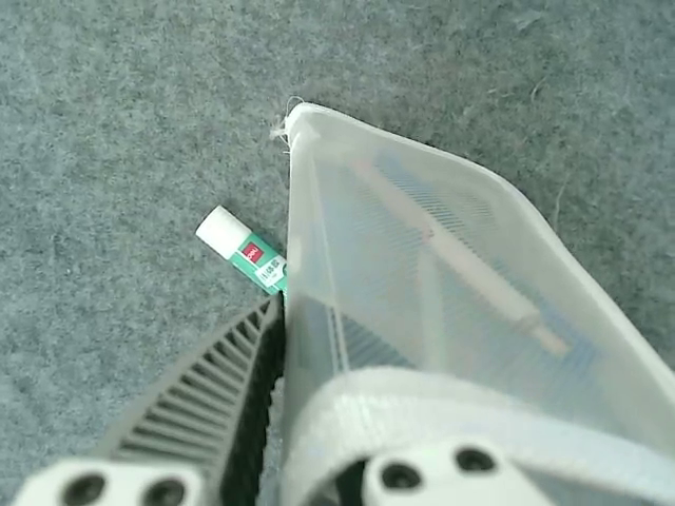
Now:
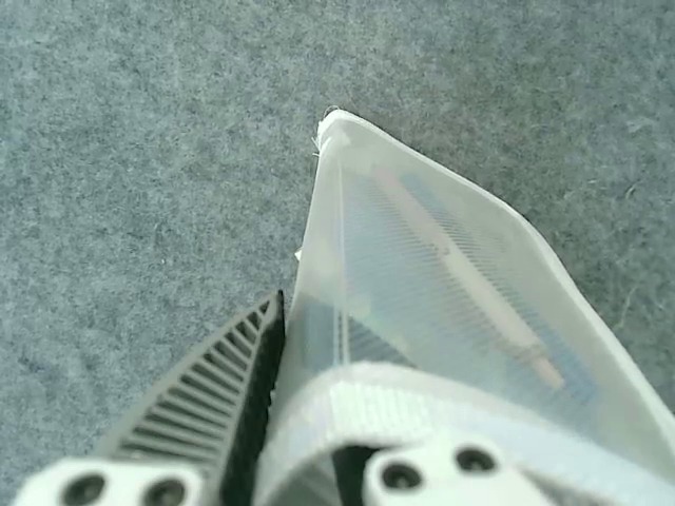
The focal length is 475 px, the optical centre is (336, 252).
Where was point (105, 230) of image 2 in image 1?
[5, 252]
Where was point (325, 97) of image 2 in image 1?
[194, 67]
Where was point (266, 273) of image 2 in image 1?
[177, 260]
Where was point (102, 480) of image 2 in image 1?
on the gripper
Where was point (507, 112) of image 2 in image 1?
[389, 41]
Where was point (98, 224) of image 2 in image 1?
out of view
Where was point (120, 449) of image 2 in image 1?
on the gripper
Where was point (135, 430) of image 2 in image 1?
on the gripper
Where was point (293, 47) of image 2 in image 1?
[149, 24]
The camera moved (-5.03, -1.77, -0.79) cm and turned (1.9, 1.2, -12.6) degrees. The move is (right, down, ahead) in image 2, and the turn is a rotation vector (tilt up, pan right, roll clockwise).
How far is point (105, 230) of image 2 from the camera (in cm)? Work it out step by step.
In image 1: (5, 252)
Lens distortion: small
With the camera's turn undone = (5, 252) rotated by (-1.9, -1.2, 12.6) degrees = (-3, 193)
Disparity in x = -3 - 105 = -108 px
Pixels from centre = -3 - 336 = -339 px
Depth = (focal length * move right - pixels from centre * move ahead) / disparity = (475 * (-5.03) - (-339) * (-0.79)) / (-108) = (-2389.25 - 267.81) / (-108) = -2657.06 / (-108) = 24.6 cm
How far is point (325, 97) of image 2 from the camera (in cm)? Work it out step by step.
In image 1: (194, 67)
Lens distortion: small
With the camera's turn undone = (194, 67) rotated by (-1.9, -1.2, 12.6) degrees = (227, 57)
Disparity in x = 227 - 325 = -98 px
Pixels from centre = 227 - 336 = -109 px
Depth = (focal length * move right - pixels from centre * move ahead) / disparity = (475 * (-5.03) - (-109) * (-0.79)) / (-98) = (-2389.25 - 86.11) / (-98) = -2475.36 / (-98) = 25.3 cm
